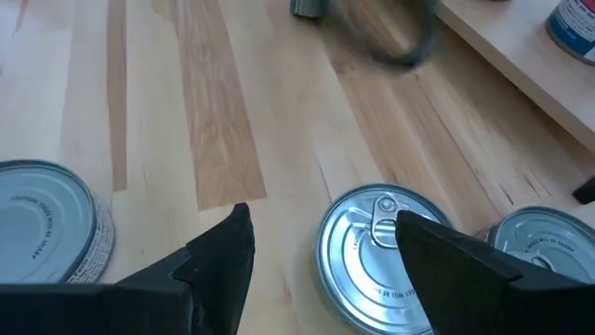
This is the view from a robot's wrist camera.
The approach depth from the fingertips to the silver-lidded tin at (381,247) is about 46 mm.
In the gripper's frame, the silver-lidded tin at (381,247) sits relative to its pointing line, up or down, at 44 mm down.
